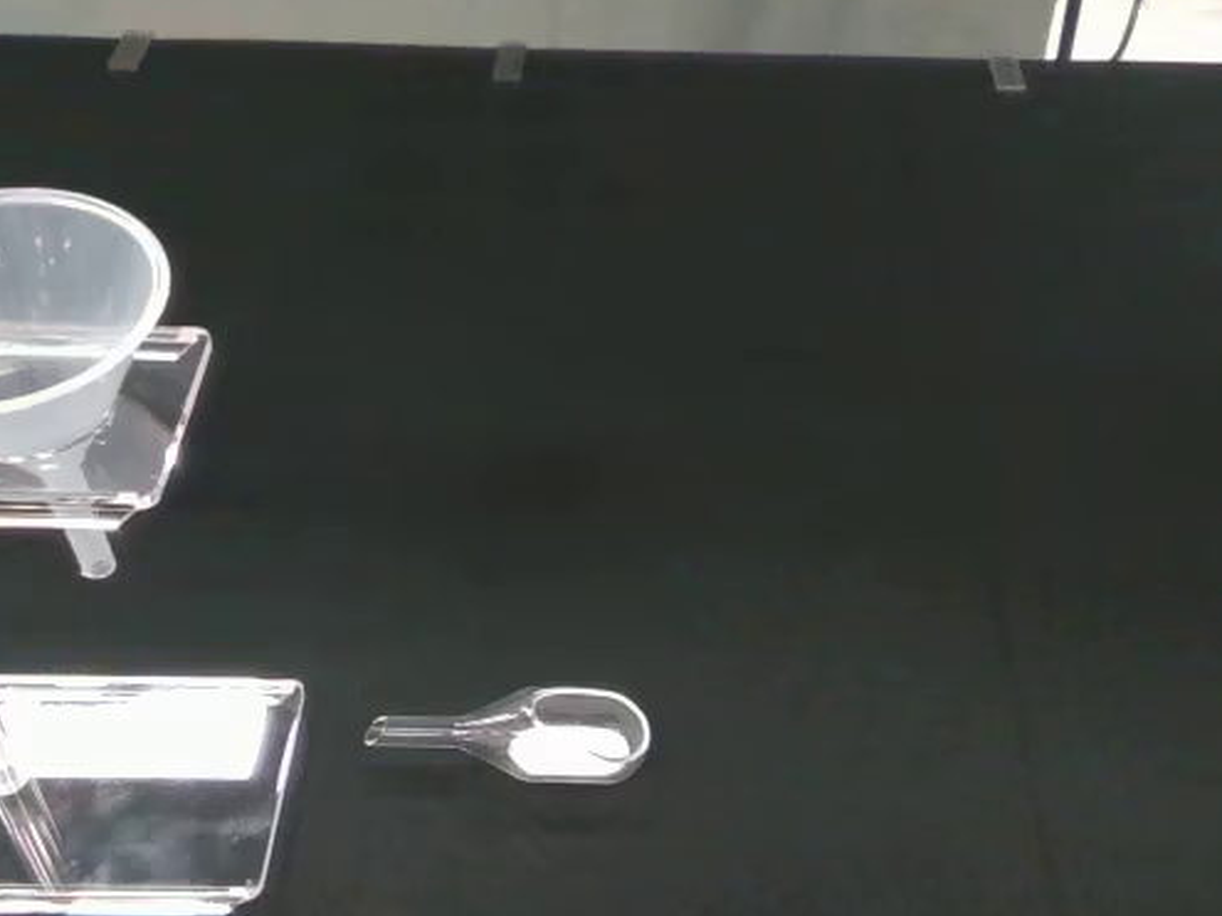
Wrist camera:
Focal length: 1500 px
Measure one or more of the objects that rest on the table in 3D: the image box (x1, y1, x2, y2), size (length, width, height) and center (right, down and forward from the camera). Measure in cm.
1. clear plastic scoop: [365, 686, 649, 785]; [10.5, 3.0, 1.7]; [-3.9, 10.5, 56.8] cm

